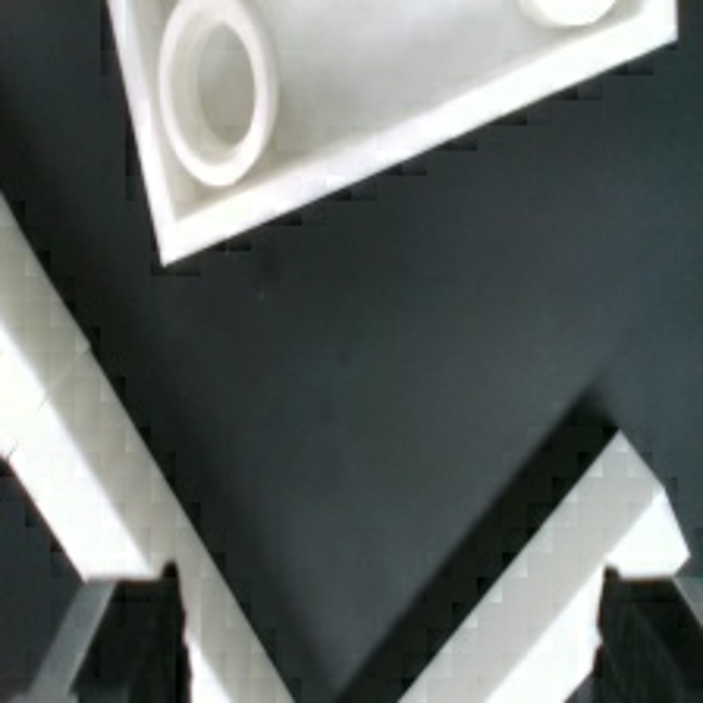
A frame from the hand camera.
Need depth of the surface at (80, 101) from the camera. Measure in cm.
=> 17.6 centimeters.
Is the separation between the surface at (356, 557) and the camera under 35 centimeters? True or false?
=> True.
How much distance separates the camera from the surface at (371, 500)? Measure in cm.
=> 20.4 centimeters.
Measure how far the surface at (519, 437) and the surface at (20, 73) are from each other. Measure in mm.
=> 200 millimeters.
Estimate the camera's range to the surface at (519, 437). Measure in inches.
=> 7.9 inches.
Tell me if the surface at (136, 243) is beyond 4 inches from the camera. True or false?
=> True.
